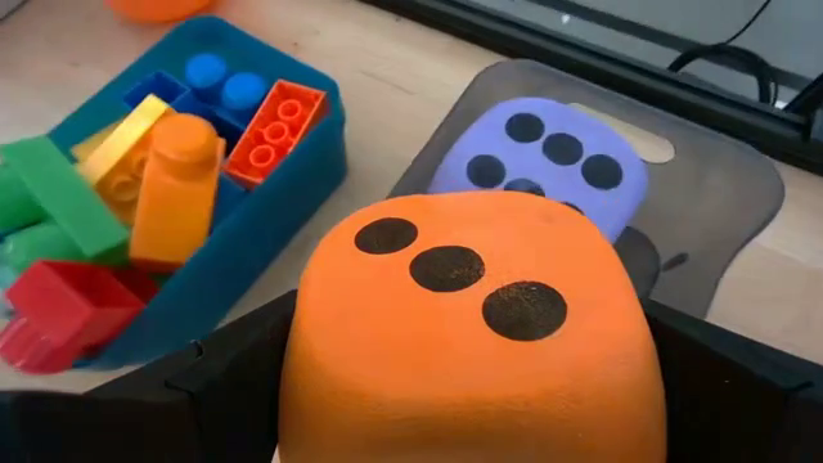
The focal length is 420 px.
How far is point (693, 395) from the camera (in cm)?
7.4
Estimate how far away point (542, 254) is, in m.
0.085
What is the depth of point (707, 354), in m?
0.070
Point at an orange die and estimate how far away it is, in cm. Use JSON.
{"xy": [470, 341], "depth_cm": 7.0}
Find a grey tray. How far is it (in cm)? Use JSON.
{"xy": [720, 193], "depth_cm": 25.3}
